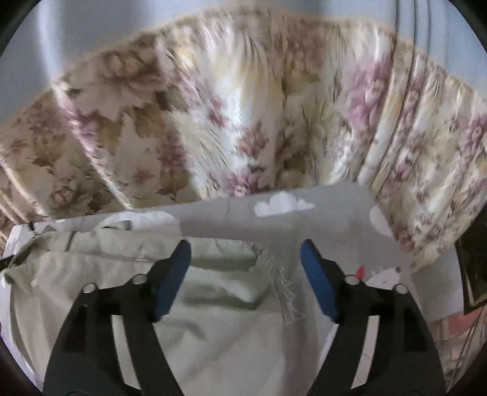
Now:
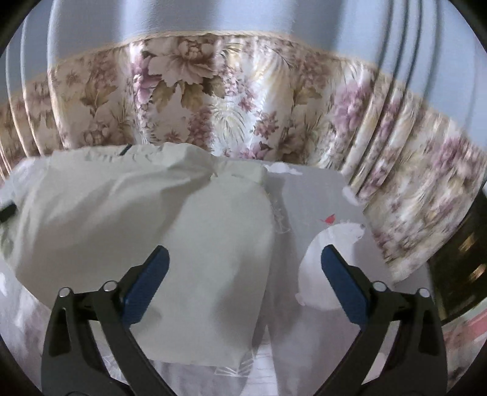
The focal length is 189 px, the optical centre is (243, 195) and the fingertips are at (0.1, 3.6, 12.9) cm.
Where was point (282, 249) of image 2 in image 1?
[297, 344]
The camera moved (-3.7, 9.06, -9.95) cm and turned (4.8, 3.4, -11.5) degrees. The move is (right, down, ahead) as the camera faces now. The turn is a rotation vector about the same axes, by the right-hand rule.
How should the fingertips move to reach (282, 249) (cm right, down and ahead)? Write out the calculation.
Same point in image 1: (297, 344)
Lens distortion: too large to triangulate
Depth ~ 22.4 cm
Right of the camera ~ 4.9 cm
Down from the camera ~ 6.8 cm
Offset = (right, down, depth) - fingertips = (4.9, 6.8, 22.4) - (0.1, 3.6, 12.9) = (4.8, 3.2, 9.5) cm
Between the fingers? no
